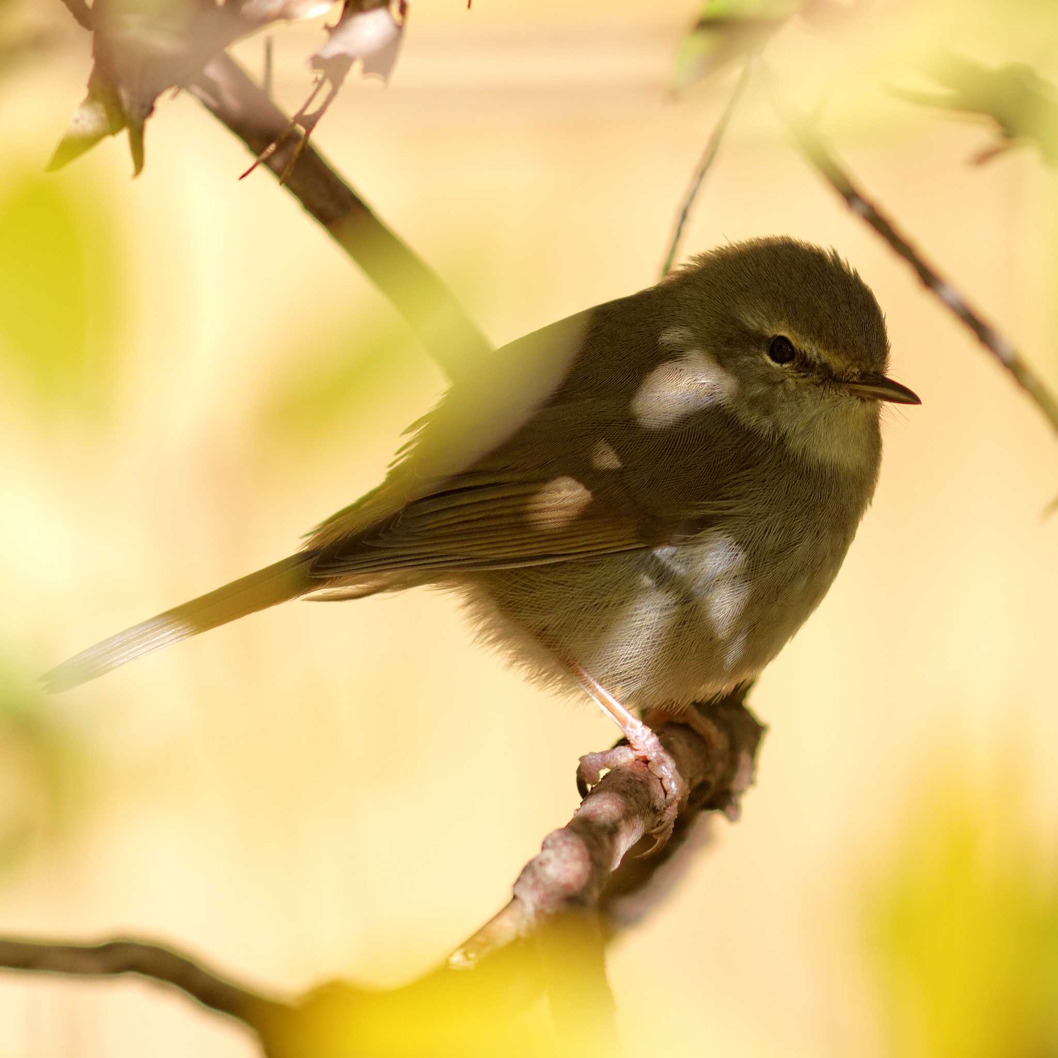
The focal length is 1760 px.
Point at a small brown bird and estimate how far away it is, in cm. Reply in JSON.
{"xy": [622, 486], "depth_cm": 24.2}
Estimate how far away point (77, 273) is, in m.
0.133
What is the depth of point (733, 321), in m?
0.259
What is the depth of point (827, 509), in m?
0.254
